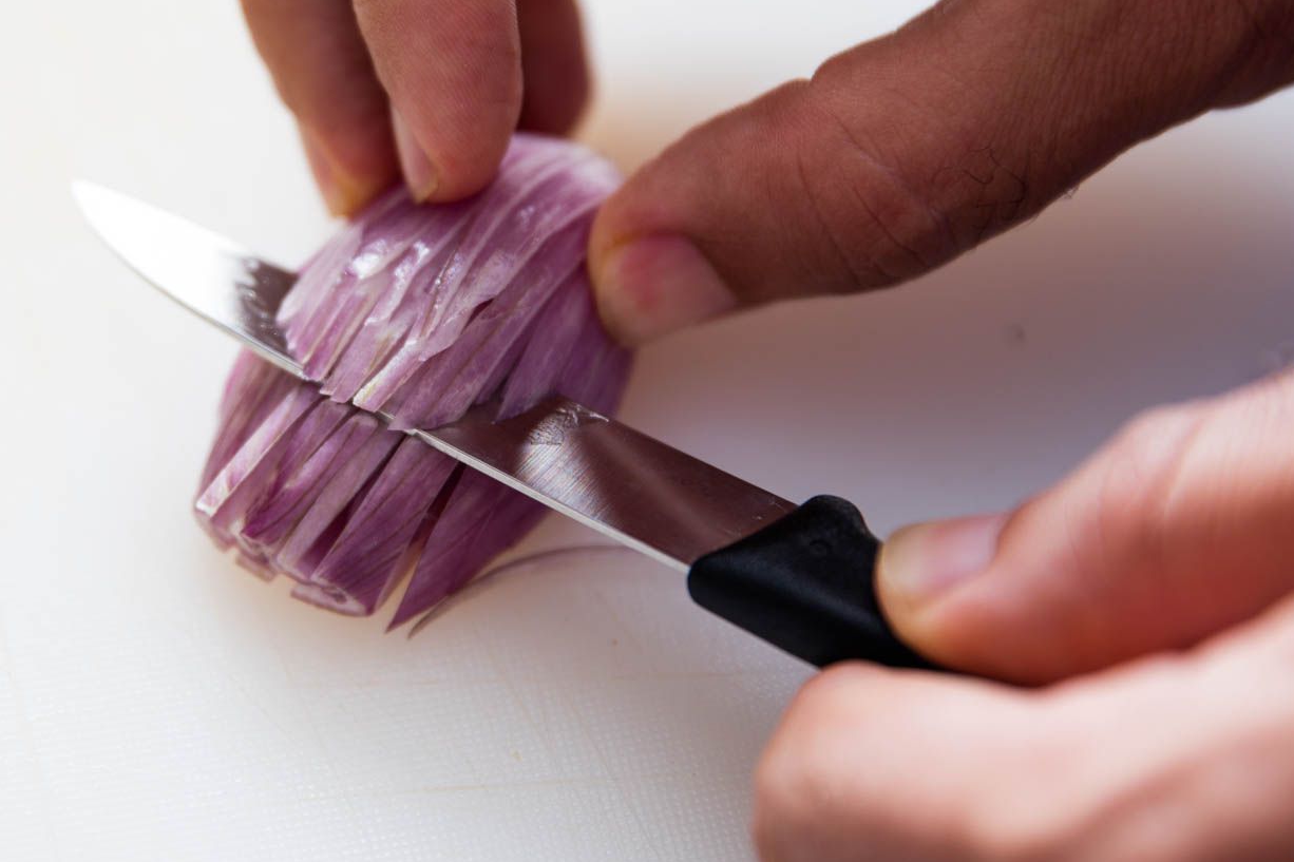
I'd like the distance from the camera to the paring knife at (579, 466).
~20.6 centimeters
Range to the surface at (488, 295)?
~22.0 centimeters
Checking: how far is the surface at (261, 727) from my camera right now?
~21.8 centimeters
